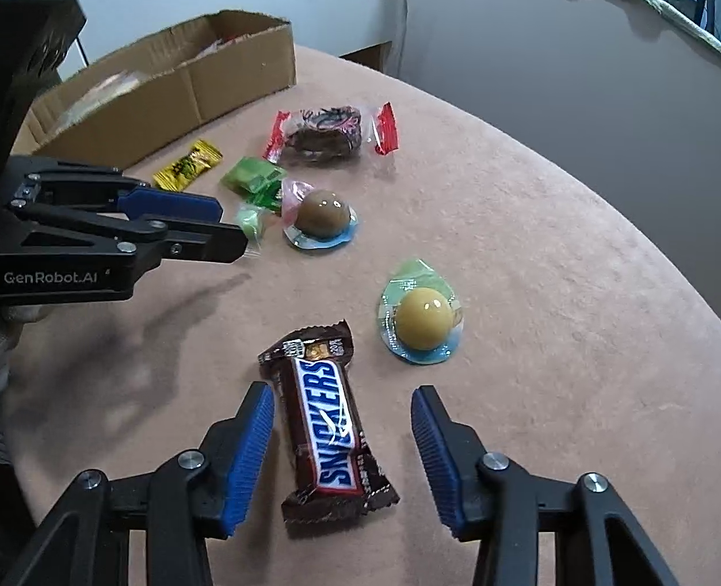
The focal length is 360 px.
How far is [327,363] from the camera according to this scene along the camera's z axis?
0.459ft

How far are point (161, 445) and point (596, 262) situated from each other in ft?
0.871

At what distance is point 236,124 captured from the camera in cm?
25.1

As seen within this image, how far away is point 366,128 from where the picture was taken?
218 mm

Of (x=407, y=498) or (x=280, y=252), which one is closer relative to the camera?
(x=407, y=498)

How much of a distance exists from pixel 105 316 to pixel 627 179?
30.20 inches

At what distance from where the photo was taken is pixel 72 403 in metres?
0.134

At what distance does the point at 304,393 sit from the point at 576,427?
0.132 m

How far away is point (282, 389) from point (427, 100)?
26.5 cm

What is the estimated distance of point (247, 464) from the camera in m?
0.079

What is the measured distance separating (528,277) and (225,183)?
0.643ft

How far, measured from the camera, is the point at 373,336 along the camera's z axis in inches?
6.48

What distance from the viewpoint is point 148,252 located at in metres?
0.112

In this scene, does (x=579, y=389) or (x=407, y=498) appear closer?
(x=407, y=498)

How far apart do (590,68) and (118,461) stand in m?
0.757

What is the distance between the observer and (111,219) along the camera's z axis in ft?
0.359

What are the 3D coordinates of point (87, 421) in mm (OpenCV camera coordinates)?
(-137, 64, 131)

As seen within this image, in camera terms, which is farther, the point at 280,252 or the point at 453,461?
the point at 280,252

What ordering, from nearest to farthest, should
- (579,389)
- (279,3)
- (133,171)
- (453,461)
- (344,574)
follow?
(453,461) → (344,574) → (579,389) → (133,171) → (279,3)

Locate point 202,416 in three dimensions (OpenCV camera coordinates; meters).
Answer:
(-0.070, 0.055, 0.140)

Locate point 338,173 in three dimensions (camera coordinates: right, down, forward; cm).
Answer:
(-1.4, -7.7, 22.0)

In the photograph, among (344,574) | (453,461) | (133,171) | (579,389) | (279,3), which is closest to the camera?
(453,461)

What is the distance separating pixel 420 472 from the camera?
13.3 centimetres
